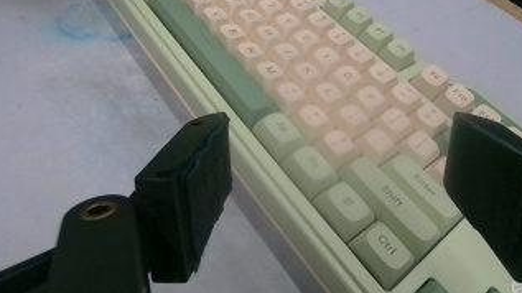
Rotate the picture 270 degrees clockwise. Does the space bar end up below or above the Ctrl key at (382, 254)? Answer: below
To make space for a caption beside the Ctrl key at (382, 254), away from the space bar, should the image be padded on the right or left edge? Answer: right
Tearing strips off a print of this image starting at its top, which of the space bar or the Ctrl key at (382, 254) is torn away first? Answer: the space bar
